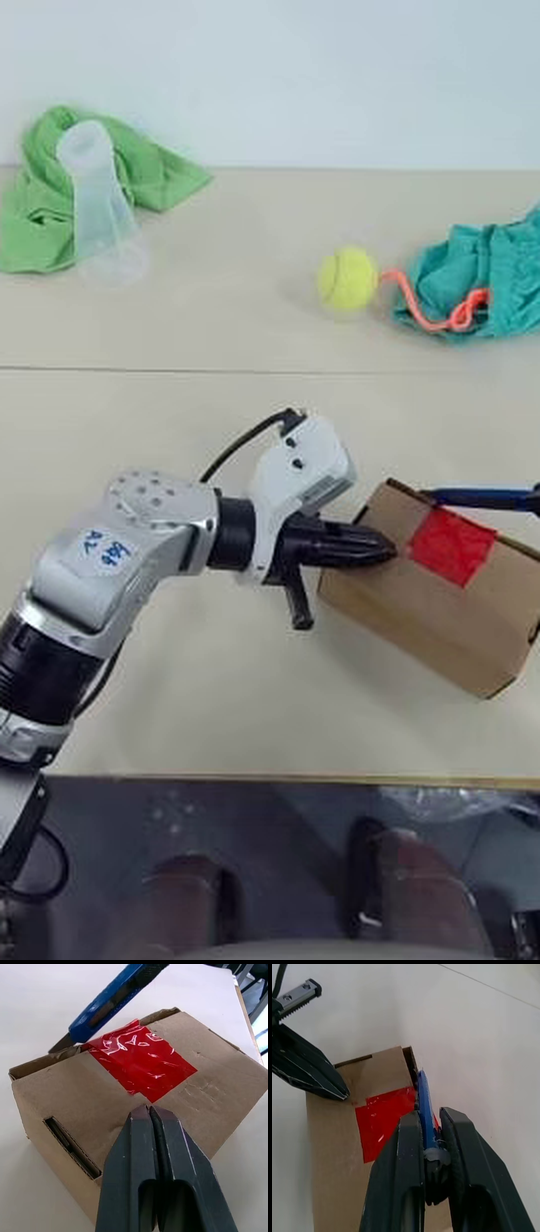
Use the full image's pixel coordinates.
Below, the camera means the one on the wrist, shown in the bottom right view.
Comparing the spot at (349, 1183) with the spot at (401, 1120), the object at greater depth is the spot at (349, 1183).
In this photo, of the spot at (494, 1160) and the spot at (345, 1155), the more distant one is the spot at (345, 1155).
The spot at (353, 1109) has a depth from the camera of 171 millimetres.
